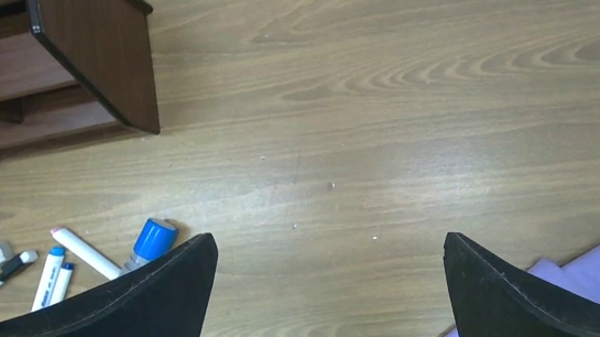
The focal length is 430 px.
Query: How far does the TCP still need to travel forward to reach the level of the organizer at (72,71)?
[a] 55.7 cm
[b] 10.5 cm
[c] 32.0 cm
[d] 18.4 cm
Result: [d]
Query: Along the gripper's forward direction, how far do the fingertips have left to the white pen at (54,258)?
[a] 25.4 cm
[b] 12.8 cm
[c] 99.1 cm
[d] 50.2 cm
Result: [b]
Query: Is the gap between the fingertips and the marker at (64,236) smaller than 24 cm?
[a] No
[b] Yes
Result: [a]
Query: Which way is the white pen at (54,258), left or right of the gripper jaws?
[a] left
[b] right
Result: [a]
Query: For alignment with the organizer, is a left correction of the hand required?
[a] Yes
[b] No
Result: [a]
